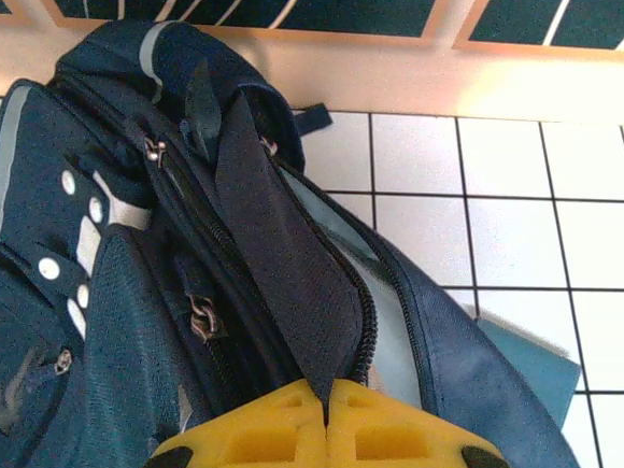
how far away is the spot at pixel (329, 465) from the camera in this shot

Looks like 62 millimeters.

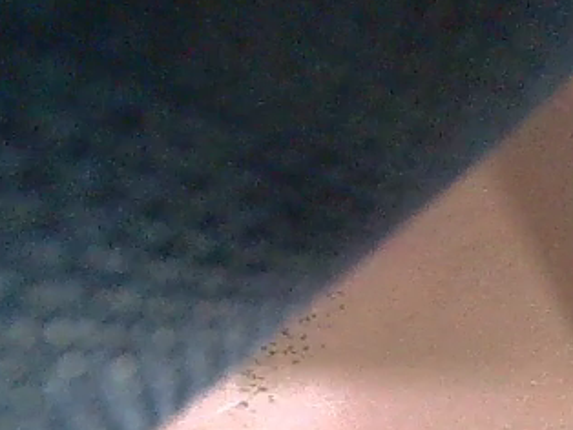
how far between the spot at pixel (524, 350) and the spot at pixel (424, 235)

Somewhere around 19 millimeters.

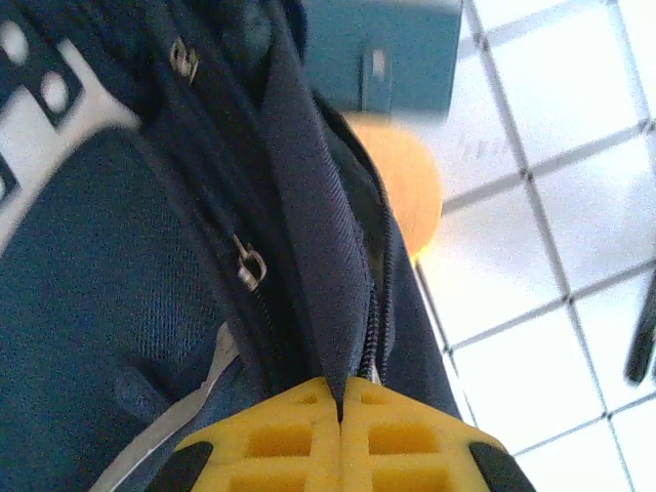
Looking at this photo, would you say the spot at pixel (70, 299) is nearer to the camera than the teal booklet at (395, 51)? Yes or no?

Yes

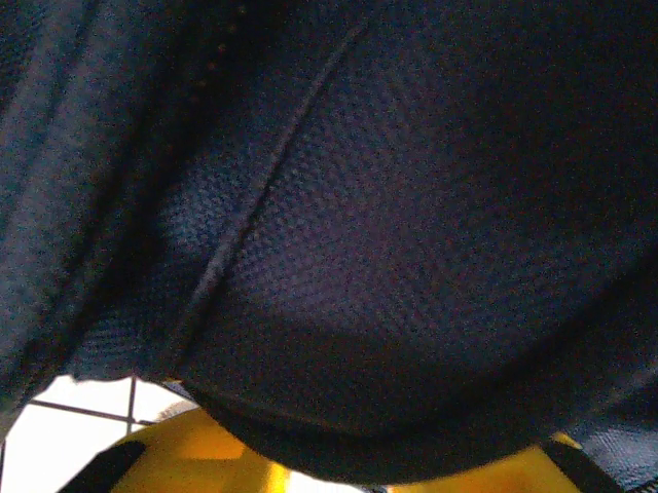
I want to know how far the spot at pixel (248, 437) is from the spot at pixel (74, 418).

About 301 millimeters, straight-line.

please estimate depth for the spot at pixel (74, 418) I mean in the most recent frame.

Estimated at 291 millimeters.

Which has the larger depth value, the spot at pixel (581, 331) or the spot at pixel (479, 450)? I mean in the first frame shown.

It would be the spot at pixel (581, 331).

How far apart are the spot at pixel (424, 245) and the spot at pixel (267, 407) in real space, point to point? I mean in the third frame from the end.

I'd say 26 millimeters.

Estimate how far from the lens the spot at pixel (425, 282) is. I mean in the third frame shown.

Depth: 296 millimeters.

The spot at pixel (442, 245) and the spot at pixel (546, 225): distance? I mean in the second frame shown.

They're about 12 millimeters apart.

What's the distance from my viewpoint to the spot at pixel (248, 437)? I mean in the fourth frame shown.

62 millimeters from the camera.

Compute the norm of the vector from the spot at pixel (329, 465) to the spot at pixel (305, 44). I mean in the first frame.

It comes to 389 millimeters.

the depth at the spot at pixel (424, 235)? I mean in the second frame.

Close to 76 millimeters.

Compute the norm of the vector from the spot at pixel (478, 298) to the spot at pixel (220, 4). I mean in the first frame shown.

About 356 millimeters apart.

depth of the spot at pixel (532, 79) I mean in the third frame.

It's roughly 290 millimeters from the lens.

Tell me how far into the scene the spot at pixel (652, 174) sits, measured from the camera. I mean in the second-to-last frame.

Somewhere near 303 millimeters.

